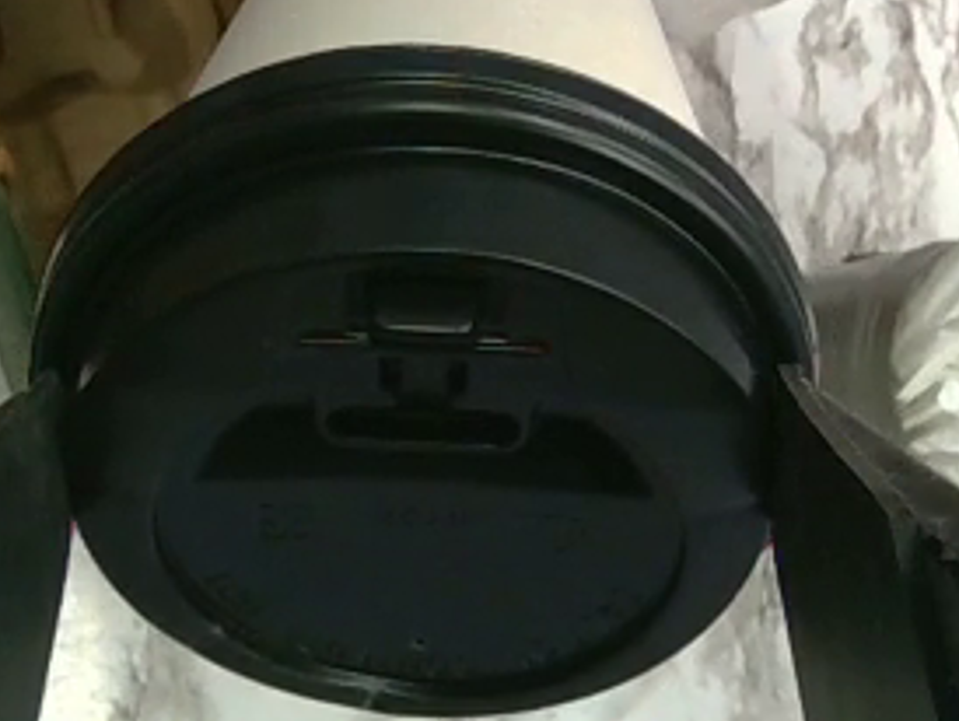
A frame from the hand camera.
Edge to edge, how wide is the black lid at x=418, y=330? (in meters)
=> 0.08 m
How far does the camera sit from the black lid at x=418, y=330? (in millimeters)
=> 130 mm
